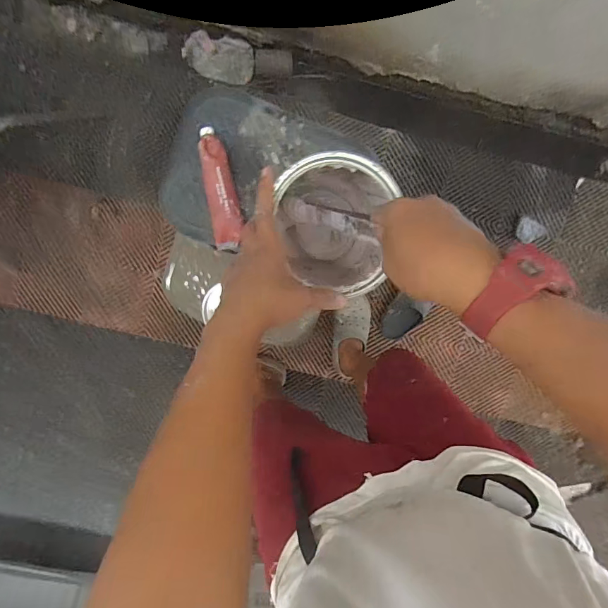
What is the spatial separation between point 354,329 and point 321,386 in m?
0.232

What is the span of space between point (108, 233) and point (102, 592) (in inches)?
45.52

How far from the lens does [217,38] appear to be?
124.0 cm

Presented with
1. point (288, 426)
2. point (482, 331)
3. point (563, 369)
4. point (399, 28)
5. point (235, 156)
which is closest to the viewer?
point (563, 369)

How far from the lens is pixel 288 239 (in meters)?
0.610

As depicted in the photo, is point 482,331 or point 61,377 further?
point 61,377

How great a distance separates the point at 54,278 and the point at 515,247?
1.296 metres

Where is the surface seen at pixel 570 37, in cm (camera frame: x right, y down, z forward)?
(72.9, -72.7, 109.1)

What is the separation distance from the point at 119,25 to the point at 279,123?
1.014m

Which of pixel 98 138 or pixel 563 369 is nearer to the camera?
pixel 563 369

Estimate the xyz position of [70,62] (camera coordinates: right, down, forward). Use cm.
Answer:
(-67.3, -69.7, 115.3)

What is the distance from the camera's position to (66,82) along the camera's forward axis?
1.141 metres

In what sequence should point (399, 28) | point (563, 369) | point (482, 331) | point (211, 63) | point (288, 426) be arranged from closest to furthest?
point (563, 369), point (482, 331), point (288, 426), point (399, 28), point (211, 63)

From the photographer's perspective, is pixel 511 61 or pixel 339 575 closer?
pixel 339 575

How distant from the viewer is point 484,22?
1.086 metres

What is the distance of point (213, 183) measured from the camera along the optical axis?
1.968ft

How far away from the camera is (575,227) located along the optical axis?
1.232m

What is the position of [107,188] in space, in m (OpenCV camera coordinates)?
(-0.581, -0.341, 1.182)

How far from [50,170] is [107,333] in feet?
1.701

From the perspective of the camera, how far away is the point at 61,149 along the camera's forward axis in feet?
3.830

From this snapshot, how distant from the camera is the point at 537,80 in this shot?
1.189 meters

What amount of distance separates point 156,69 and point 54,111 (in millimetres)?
319

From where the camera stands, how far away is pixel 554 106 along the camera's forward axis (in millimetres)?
1247
